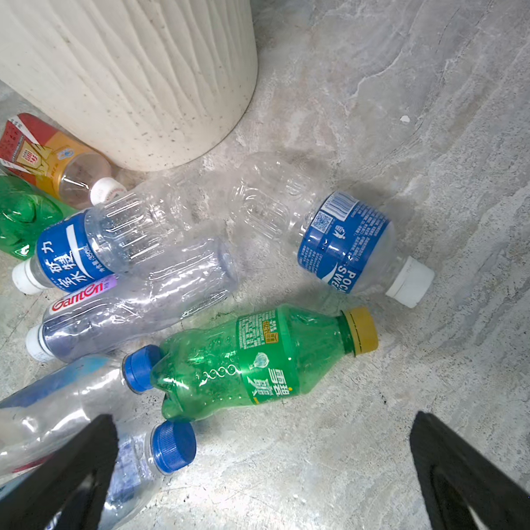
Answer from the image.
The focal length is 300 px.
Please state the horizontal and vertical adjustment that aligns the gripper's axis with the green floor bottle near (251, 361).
Left by 5 millimeters / down by 55 millimeters

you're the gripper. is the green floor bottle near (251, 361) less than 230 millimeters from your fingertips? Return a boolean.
True

